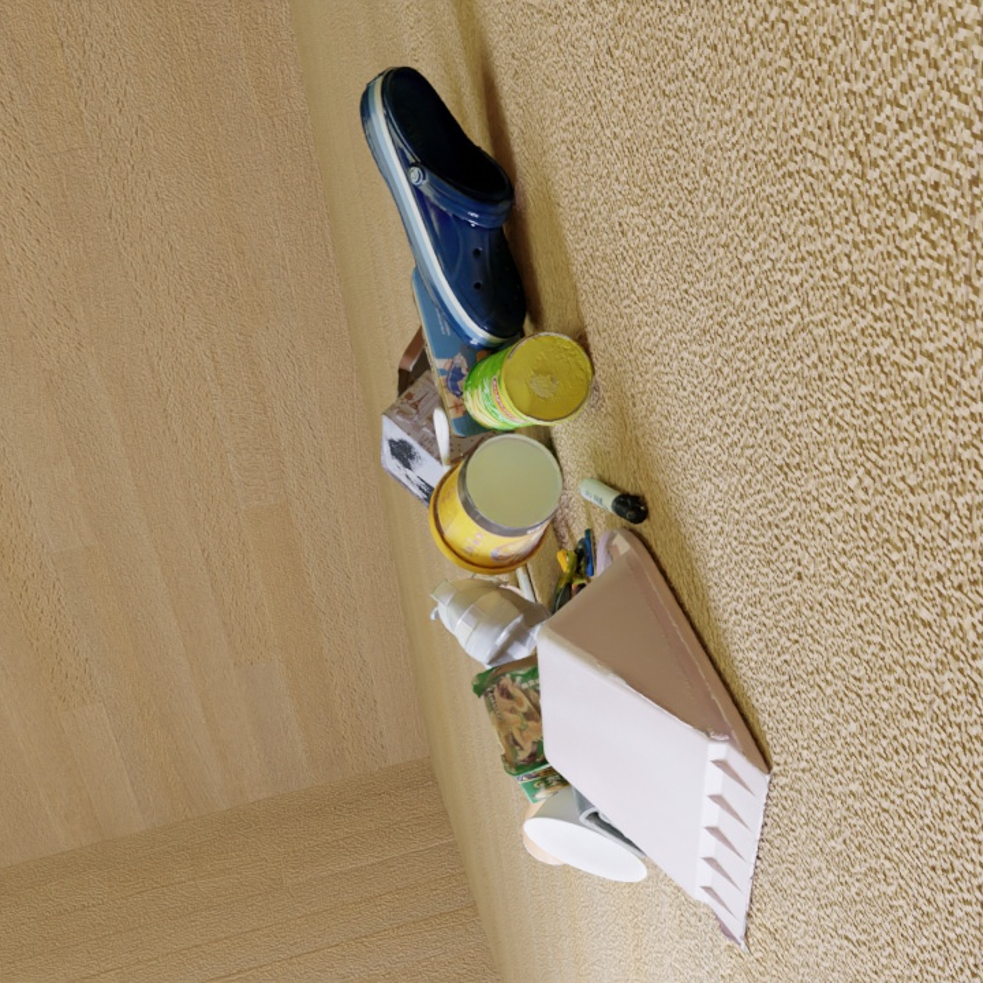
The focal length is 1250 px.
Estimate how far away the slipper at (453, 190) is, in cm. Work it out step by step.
Opposite edges: (398, 67), (508, 343)
Physical size across the view: about 25.7 cm
Apparent size = sqrt((508 - 398)^2 + (343 - 67)^2) = 297 px
Depth = focal length * physical size / apparent size = 1250 * 25.7 / 297 = 108.2 cm
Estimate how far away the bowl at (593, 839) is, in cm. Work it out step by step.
Opposite edges: (550, 795), (641, 881)
Physical size across the view: about 11.5 cm
Apparent size = sqrt((641 - 550)^2 + (881 - 795)^2) = 125 px
Depth = focal length * physical size / apparent size = 1250 * 11.5 / 125 = 115.0 cm
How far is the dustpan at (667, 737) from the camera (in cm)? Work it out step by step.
Opposite edges: (560, 608), (745, 937)
Physical size across the view: about 27.8 cm
Apparent size = sqrt((745 - 560)^2 + (937 - 608)^2) = 377 px
Depth = focal length * physical size / apparent size = 1250 * 27.8 / 377 = 92.2 cm
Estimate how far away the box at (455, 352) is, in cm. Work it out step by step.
Opposite edges: (414, 268), (465, 436)
Physical size across the view: about 16.6 cm
Apparent size = sqrt((465 - 414)^2 + (436 - 268)^2) = 176 px
Depth = focal length * physical size / apparent size = 1250 * 16.6 / 176 = 117.9 cm
